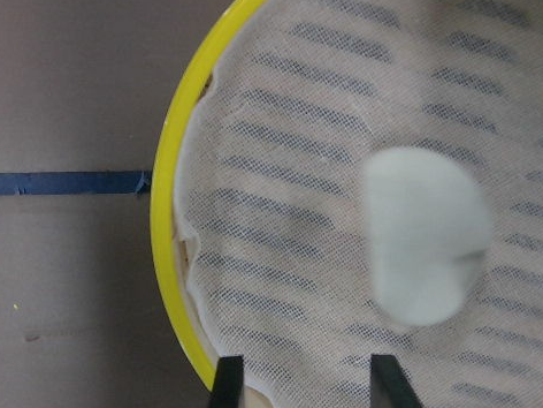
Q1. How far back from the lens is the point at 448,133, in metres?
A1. The camera is 0.21 metres from the point at 448,133.

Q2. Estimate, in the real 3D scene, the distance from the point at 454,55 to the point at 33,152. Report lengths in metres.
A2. My estimate is 0.18 metres.

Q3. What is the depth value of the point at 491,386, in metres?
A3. Around 0.23 metres.

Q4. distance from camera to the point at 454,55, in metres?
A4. That's 0.21 metres.

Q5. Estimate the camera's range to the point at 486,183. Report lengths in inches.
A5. Depth: 9 inches.

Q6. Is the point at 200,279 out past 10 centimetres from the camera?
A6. yep

